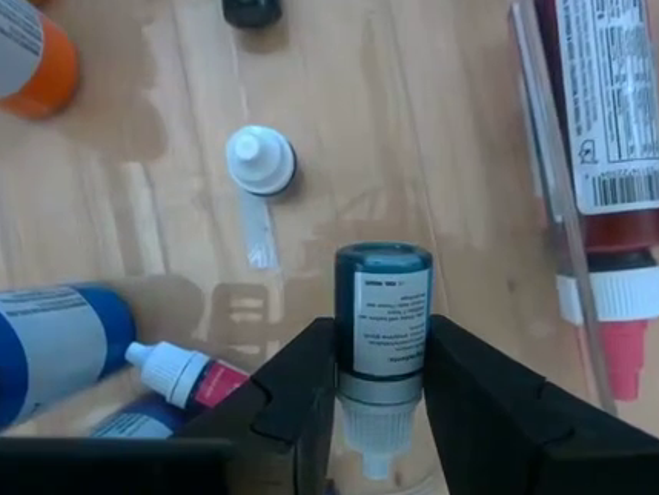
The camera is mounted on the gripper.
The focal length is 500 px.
<question>How far away does point (407, 395) sit from the point where this was shot?
A) 19.8 cm
B) 9.4 cm</question>
<answer>B)</answer>
<question>Checking: how far is point (245, 274) from point (392, 280)?
A) 16.8 cm
B) 9.4 cm</question>
<answer>B)</answer>
<question>Distance of point (245, 274) from the lens?
A) 62.8 cm
B) 17.3 cm
C) 119.7 cm
D) 32.9 cm</question>
<answer>B)</answer>
<question>Please report the distance between the lens and point (590, 39).
A) 13.9 cm
B) 30.0 cm</question>
<answer>A)</answer>
<question>Need to know the nearer one: point (392, 280) or point (518, 151).
A) point (392, 280)
B) point (518, 151)</question>
<answer>A)</answer>
<question>distance point (76, 82) and point (407, 395)
A) 15.4 cm
B) 31.3 cm
C) 21.9 cm</question>
<answer>A)</answer>
<question>what is distance of point (526, 377) to the camera
A) 7.5 cm
B) 10.7 cm
C) 15.3 cm
D) 5.2 cm</question>
<answer>A)</answer>
<question>Does point (76, 82) fall at a range of less than 23 cm from the camera?
A) Yes
B) No</question>
<answer>A)</answer>
